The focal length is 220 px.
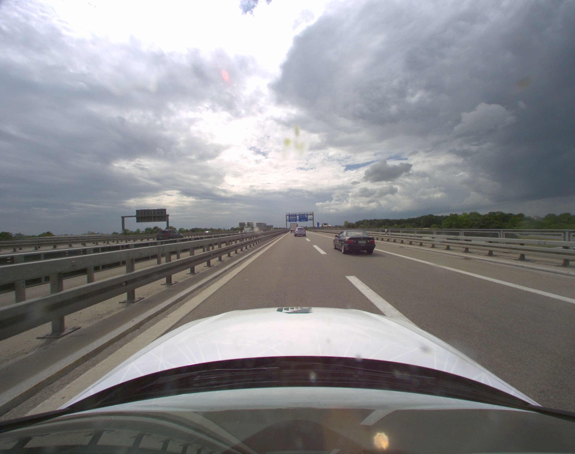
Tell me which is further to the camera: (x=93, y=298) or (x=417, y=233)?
(x=417, y=233)

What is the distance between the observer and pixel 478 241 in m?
10.1

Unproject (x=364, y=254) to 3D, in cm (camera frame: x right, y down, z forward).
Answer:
(396, 152, 1162)

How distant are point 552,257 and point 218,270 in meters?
12.6

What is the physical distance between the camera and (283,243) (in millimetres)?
20572

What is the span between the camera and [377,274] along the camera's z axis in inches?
264

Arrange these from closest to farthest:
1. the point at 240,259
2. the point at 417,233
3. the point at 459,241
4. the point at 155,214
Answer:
the point at 240,259 → the point at 459,241 → the point at 417,233 → the point at 155,214

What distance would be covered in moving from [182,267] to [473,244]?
12.2 metres

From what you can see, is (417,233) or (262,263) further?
(417,233)

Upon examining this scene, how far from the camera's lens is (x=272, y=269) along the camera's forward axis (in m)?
7.78

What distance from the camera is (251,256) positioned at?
11386 millimetres

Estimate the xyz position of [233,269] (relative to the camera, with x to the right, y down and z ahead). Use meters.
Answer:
(-2.12, 1.58, 7.78)

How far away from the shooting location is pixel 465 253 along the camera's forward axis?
34.7 ft

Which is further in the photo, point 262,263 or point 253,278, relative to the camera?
point 262,263

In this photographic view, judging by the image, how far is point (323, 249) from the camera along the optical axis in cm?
1445

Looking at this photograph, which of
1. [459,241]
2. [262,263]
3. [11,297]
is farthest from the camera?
[459,241]

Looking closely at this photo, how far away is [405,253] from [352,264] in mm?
5018

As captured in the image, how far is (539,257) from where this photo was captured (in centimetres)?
840

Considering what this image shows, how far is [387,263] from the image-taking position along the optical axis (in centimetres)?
878

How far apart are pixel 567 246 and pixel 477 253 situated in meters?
3.20

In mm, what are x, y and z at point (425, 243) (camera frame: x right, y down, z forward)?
(9694, 1309, 15564)

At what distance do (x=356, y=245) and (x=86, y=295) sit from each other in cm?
979

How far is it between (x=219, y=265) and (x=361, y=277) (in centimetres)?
517
